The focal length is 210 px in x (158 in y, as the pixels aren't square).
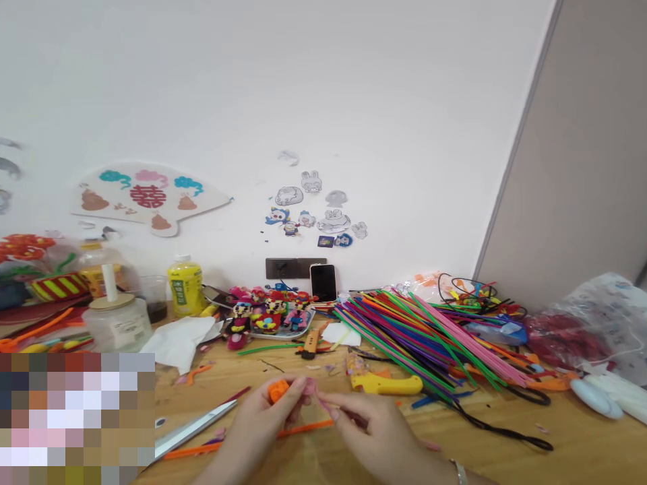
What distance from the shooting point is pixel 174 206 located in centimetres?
57.5

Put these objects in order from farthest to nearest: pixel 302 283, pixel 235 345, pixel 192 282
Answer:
pixel 302 283 > pixel 192 282 > pixel 235 345

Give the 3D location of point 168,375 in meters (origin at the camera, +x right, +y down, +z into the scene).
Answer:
(-0.253, 0.295, 0.402)

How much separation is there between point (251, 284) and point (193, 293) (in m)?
0.14

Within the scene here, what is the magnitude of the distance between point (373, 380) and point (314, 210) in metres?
0.49

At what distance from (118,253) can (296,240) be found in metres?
0.43

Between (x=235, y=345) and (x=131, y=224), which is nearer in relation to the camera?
(x=235, y=345)

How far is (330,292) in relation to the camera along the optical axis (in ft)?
2.32

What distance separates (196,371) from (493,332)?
1.950ft

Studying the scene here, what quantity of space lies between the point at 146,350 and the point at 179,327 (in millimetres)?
63

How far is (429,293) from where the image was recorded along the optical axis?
1.987 ft

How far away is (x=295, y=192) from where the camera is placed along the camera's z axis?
0.57 m

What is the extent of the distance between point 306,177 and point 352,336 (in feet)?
1.69

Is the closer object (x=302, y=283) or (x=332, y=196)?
(x=332, y=196)

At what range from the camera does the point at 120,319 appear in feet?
1.44

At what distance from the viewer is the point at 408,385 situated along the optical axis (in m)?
0.33

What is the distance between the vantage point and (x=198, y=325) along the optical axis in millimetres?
507

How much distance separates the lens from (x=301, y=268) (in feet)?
2.10

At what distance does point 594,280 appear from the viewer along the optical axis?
1.210 ft

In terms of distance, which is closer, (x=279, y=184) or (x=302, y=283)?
(x=279, y=184)

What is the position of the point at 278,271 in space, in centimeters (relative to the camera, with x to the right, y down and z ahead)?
(-12.4, 10.9, 63.3)

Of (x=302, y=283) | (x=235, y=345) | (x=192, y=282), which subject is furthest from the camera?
(x=302, y=283)

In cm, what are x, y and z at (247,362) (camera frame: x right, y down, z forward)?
(-13.7, 29.3, 42.3)
